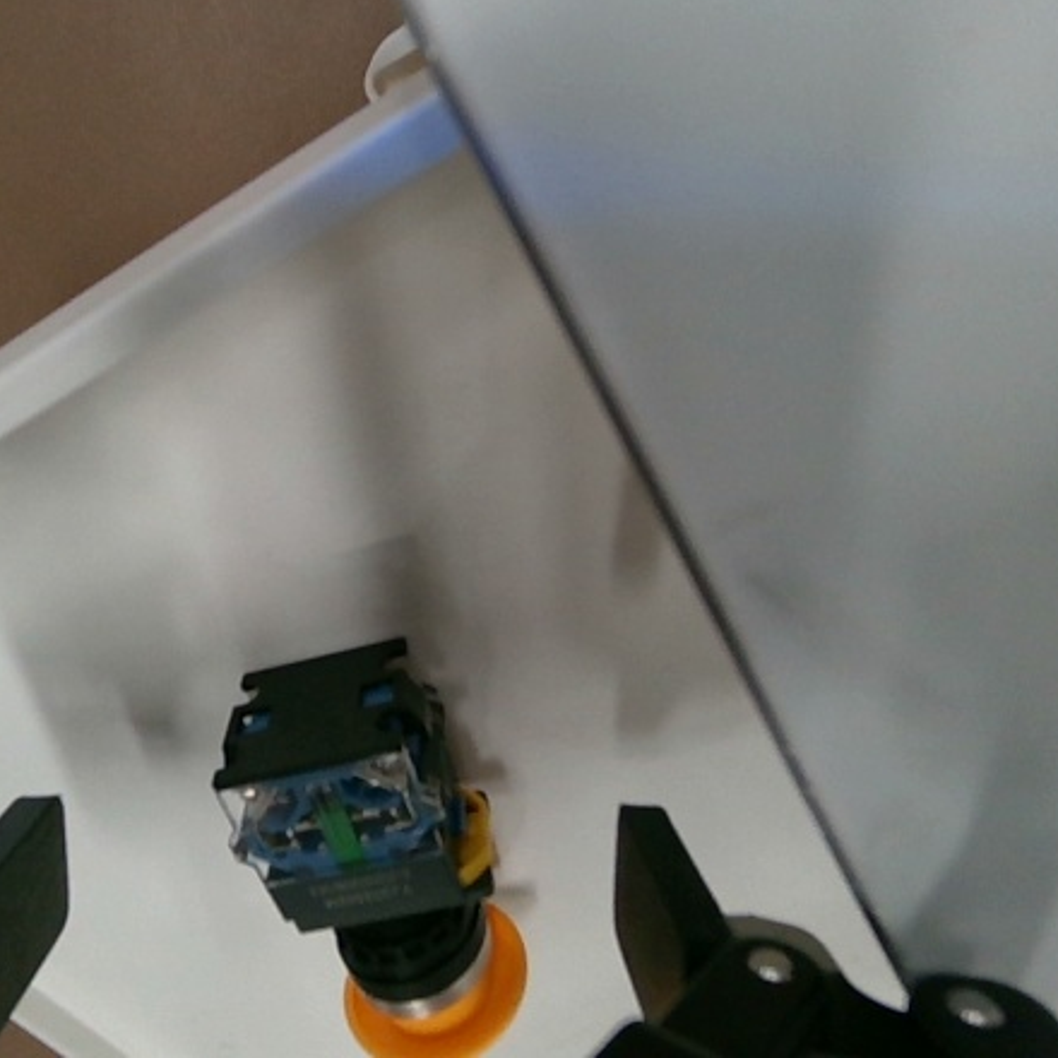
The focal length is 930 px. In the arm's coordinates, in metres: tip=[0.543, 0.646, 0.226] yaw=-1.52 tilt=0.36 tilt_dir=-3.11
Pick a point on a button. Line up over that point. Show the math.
Button: at (354, 830)
Going straight down, the gripper lands at: (346, 823)
Offset right in the image ~ 0.002 m
Offset up in the image ~ 0.006 m
Image right, in the arm's axes = (cos(yaw), sin(yaw)) = (cos(-1.52), sin(-1.52)) = (0.051, -0.999)
Image up, in the arm's axes = (-sin(yaw), cos(yaw)) = (0.999, 0.051)
Move = offset right * image right + offset up * image up = 0.002 * (0.051, -0.999) + 0.006 * (0.999, 0.051) = (0.006, -0.002) m
Goal = tip + move = (0.543, 0.646) + (0.006, -0.002) = (0.549, 0.644) m
Length of the move = sqrt(0.006**2 + (-0.002)**2) = 0.006 m
Lined up to begin with (within 0.02 m)? 0.006 < 0.02, so yes
